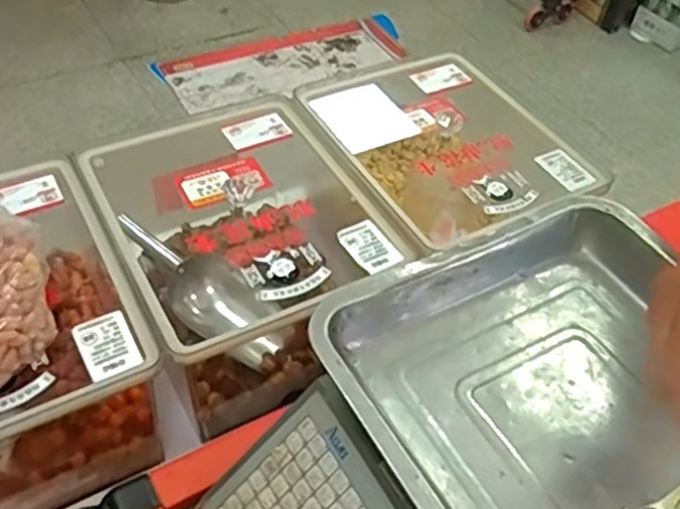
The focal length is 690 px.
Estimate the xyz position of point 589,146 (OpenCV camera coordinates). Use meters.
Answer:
(0.869, -0.377, 2.403)

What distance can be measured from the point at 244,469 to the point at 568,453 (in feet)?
0.760

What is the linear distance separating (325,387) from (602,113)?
2.413 meters

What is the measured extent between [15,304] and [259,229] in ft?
0.759

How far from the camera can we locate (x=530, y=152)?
79.8 cm

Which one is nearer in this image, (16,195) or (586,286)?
(586,286)

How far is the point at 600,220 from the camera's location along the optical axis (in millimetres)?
549

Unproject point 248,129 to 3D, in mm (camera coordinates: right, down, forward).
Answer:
(-105, -142, 785)

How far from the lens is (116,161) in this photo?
753 mm

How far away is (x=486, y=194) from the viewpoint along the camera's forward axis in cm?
73.7

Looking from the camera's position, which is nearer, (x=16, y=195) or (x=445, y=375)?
(x=445, y=375)

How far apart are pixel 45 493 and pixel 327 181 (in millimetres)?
532

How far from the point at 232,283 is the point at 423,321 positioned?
320 mm

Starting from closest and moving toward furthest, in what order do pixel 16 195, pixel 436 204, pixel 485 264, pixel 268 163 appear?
1. pixel 485 264
2. pixel 16 195
3. pixel 436 204
4. pixel 268 163

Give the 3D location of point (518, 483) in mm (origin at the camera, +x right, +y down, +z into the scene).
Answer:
(110, 141, 423)

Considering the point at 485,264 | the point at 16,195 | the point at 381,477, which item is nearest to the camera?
the point at 381,477

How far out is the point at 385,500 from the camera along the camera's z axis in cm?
44.4

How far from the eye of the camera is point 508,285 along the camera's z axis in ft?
1.739

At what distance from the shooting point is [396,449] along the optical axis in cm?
39.3

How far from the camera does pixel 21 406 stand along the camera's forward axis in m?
0.528

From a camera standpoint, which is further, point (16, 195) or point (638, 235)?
point (16, 195)

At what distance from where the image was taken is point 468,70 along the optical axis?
0.907 meters

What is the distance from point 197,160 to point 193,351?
32.9 cm
